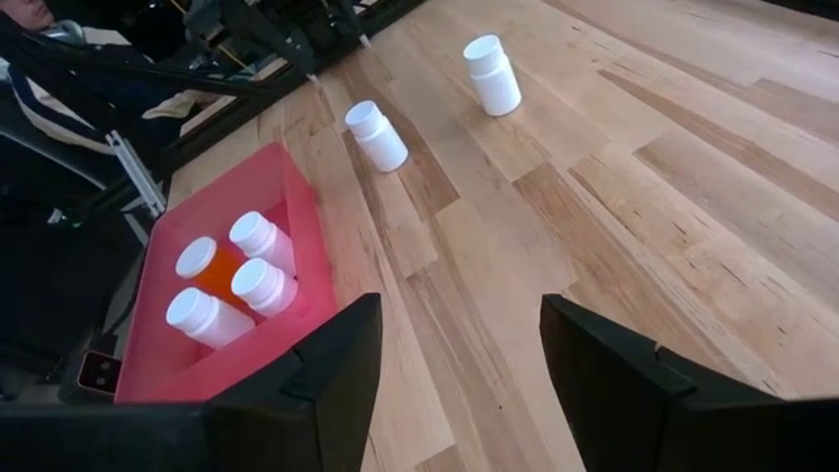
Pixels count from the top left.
If objects are stored in an array ordered by image column, with index 0 at the left, which gets index 0: the white-capped bottle at (376, 138) or the white bottle at (214, 323)?
A: the white bottle
B: the white-capped bottle
A: the white bottle

If a sheet were pulled sideways across the picture so it covered the white bottle at (214, 323) before the white-capped bottle at (376, 138), which side would it come from, right or left?
A: right
B: left
B: left

With image rows numbered from the top starting at zero, is the row number of the white-capped bottle at (376, 138) larger than that of the white bottle at (214, 323)?
A: yes
B: no
B: no

